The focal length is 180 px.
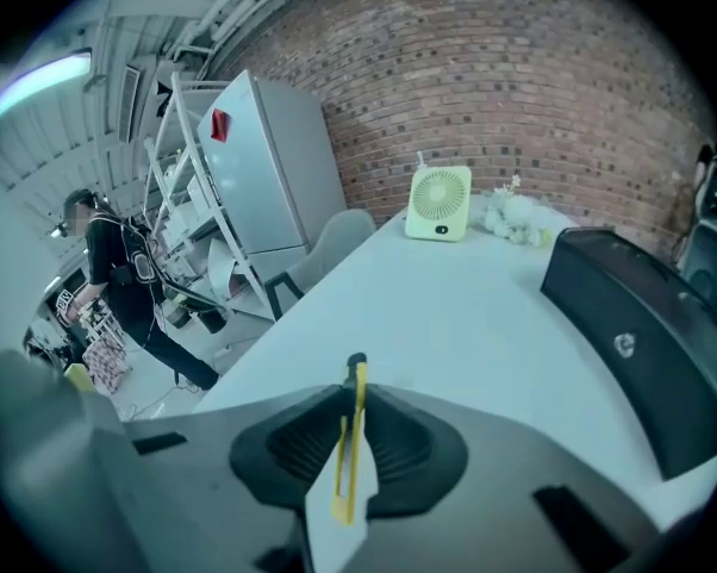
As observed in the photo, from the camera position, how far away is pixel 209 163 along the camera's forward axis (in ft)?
2.39

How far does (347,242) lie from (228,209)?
79.3cm

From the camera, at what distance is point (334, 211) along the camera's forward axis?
1052 mm

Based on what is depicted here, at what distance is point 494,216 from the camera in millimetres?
319

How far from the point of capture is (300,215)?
2.618ft

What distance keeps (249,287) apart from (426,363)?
2201mm

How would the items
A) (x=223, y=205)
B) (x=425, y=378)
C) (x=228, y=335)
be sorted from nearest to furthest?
1. (x=425, y=378)
2. (x=223, y=205)
3. (x=228, y=335)

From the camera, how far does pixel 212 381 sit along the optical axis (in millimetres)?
964

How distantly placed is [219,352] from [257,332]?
404 millimetres

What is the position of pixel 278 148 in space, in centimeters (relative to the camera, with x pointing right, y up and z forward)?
(-34.0, 59.6, 63.2)

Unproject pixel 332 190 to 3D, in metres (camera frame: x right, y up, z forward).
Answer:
(-0.154, 0.590, 1.027)

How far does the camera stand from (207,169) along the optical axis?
0.80 m

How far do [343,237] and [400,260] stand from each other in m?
0.41

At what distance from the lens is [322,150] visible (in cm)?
90.7

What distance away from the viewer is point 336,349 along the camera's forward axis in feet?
0.63

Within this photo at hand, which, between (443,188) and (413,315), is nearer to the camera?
(413,315)

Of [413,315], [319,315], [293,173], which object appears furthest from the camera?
[293,173]

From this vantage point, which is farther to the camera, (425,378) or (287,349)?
(287,349)

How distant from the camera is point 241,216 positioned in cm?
86.7

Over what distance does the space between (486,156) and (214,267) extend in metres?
2.05

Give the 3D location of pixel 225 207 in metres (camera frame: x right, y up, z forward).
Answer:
(-0.777, 0.471, 0.876)

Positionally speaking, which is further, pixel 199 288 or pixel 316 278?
pixel 199 288

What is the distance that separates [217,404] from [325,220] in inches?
38.18
